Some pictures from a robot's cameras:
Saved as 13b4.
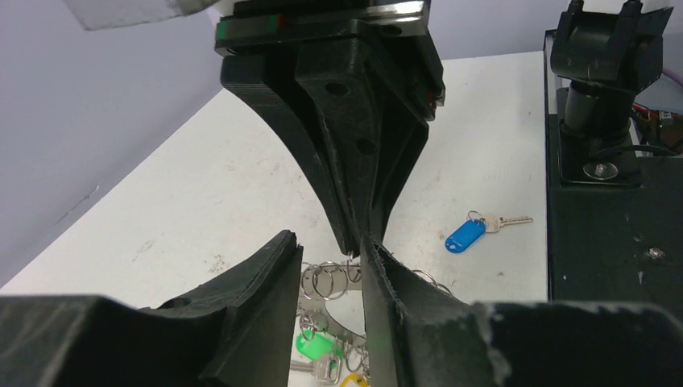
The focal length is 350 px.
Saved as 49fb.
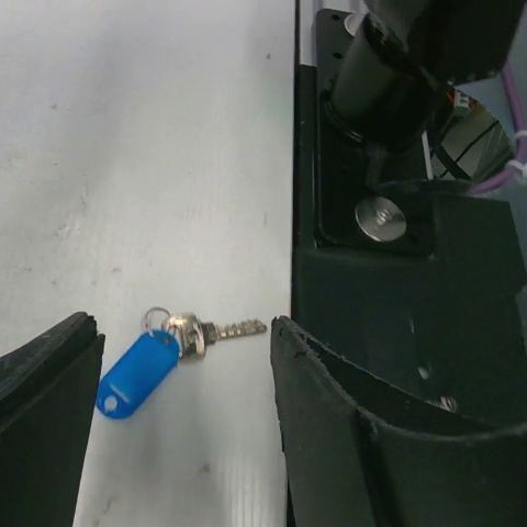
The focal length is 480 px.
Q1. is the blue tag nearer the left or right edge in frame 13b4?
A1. right

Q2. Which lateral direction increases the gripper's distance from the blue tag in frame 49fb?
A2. right

